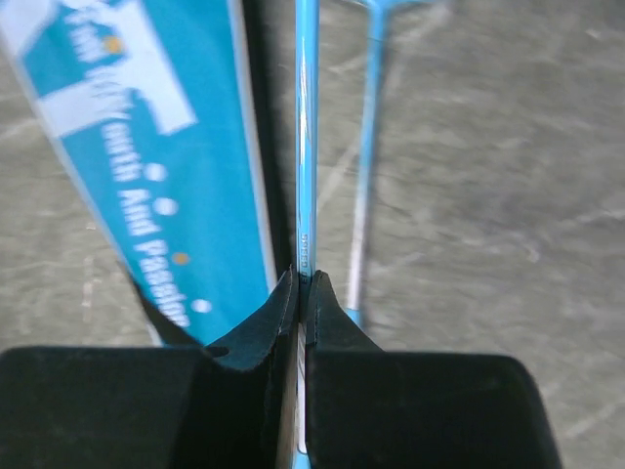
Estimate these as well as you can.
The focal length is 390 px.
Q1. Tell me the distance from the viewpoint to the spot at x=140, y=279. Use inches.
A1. 10.8 inches or so.

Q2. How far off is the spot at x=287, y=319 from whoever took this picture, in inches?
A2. Somewhere near 3.7 inches.

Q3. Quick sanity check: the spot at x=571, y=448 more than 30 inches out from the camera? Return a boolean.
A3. false

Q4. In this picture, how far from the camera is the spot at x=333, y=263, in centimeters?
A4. Depth: 29.3 centimeters.

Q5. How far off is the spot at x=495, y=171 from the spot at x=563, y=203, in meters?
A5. My estimate is 0.055 meters.

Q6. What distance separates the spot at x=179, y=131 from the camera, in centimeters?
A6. About 25.2 centimeters.

